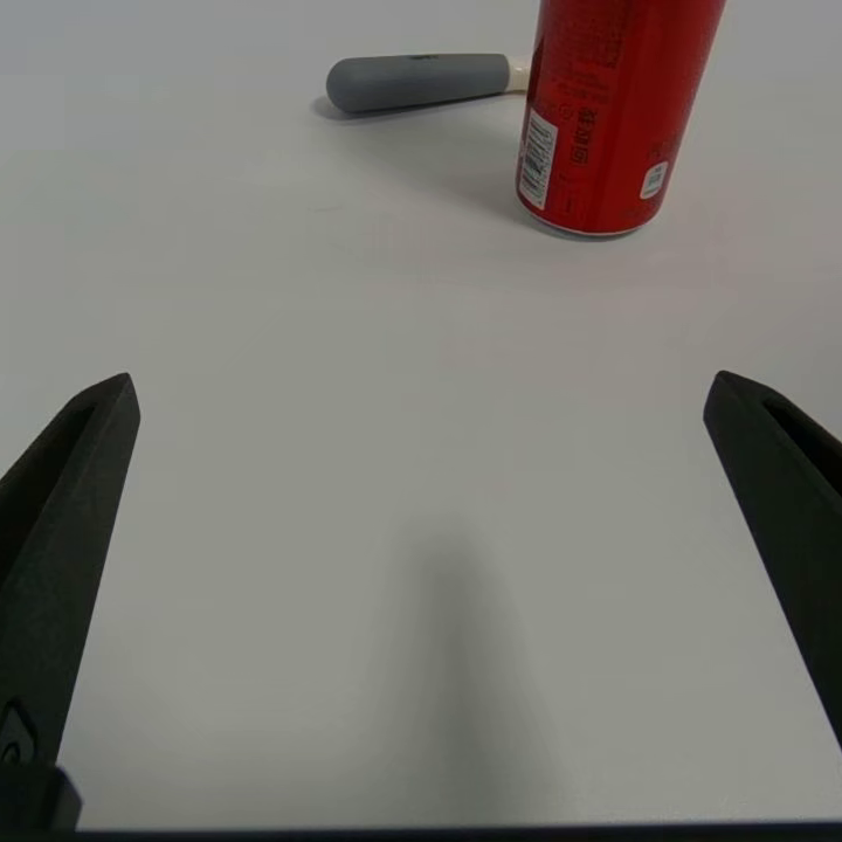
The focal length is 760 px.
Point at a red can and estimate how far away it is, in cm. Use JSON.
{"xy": [621, 48], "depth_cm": 23.0}
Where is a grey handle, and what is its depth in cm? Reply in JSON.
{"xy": [377, 83], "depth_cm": 33.0}
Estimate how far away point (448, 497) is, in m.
0.205
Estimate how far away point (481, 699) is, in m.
0.168
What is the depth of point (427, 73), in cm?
33.6
